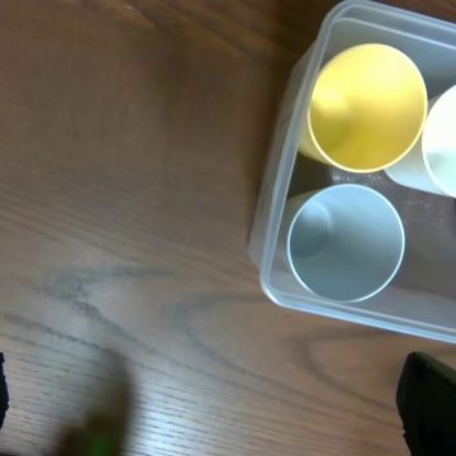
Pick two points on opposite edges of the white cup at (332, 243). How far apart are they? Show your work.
True size ≈ 8.0 cm
Endpoints: (278, 243), (404, 243)
Size in the image = 404 - 278 = 126 px
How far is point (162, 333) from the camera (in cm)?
34.6
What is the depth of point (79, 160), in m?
0.324
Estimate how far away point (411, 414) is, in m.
0.087
